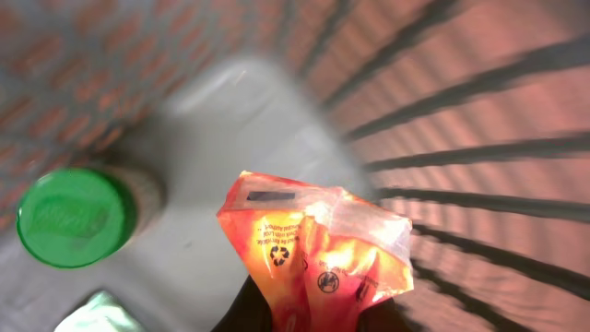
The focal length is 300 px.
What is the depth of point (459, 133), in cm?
15.5
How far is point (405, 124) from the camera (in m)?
0.190
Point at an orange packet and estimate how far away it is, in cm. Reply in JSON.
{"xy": [320, 243], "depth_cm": 6.5}
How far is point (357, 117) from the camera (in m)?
0.236
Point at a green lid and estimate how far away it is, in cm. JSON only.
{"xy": [76, 221], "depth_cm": 19.4}
